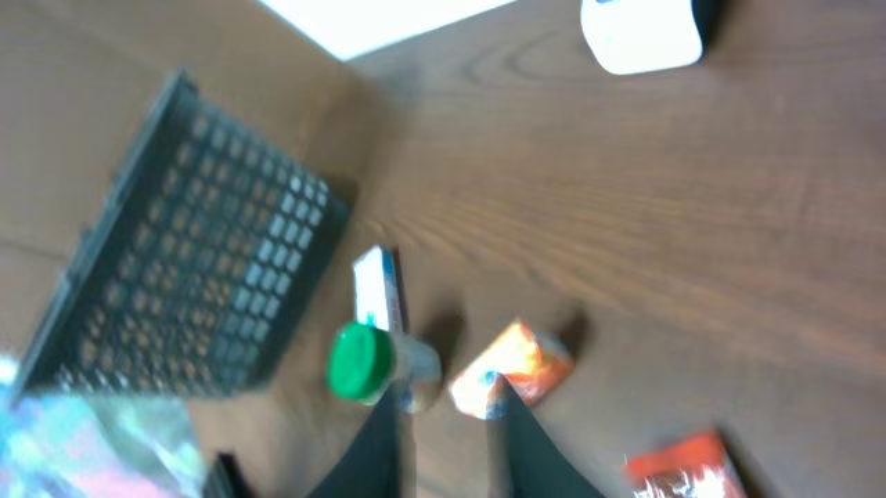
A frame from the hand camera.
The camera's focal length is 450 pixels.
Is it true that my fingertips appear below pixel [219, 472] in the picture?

No.

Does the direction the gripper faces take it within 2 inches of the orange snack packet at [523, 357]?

No.

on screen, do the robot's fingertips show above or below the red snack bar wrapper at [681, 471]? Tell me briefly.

The robot's fingertips appear above the red snack bar wrapper at [681, 471] in the photo.

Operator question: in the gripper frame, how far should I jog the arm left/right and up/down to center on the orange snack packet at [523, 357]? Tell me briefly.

Shift 2.2 inches to the right and 4.9 inches down.

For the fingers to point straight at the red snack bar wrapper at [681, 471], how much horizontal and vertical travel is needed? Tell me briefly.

That's 5.3 inches to the right and 5.7 inches down.

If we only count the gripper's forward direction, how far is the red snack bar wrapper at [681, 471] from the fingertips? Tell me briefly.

The red snack bar wrapper at [681, 471]: 4.0 inches.

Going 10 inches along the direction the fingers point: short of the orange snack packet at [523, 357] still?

No.

